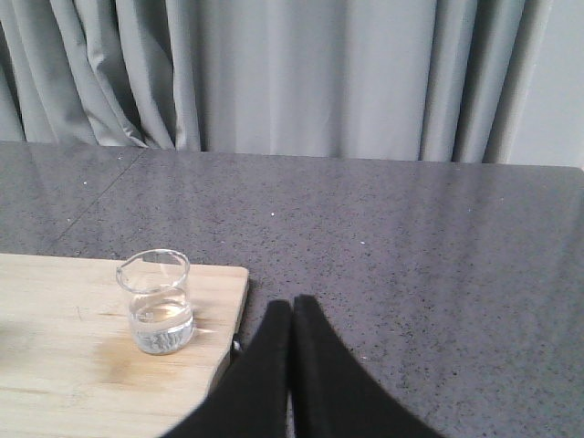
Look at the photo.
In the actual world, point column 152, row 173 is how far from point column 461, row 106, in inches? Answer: 18.4 inches
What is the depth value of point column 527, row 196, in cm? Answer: 59.7 centimeters
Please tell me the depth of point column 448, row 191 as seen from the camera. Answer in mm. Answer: 611 millimeters
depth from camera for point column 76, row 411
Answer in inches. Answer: 11.1 inches
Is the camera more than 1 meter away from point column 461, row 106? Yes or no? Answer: No
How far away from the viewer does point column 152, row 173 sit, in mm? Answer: 638 millimeters
